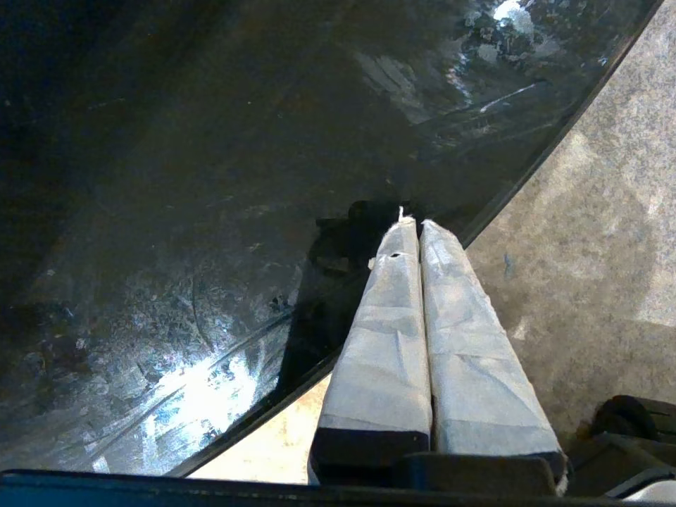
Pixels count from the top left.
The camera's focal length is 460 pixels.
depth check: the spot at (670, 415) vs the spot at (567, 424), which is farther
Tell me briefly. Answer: That would be the spot at (567, 424).
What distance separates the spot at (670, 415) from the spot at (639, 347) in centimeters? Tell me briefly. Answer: Around 10.6 cm, point to point.
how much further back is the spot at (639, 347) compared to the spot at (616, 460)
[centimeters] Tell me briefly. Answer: It's 19.4 cm farther away.
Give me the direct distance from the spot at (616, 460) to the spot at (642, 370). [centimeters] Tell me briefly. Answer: Best guess: 25.4 cm.
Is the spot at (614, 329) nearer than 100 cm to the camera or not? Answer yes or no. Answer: Yes.
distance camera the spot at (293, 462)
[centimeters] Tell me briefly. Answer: 58.8 cm.
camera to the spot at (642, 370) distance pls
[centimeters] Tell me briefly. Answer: It's roughly 55.5 cm from the lens.
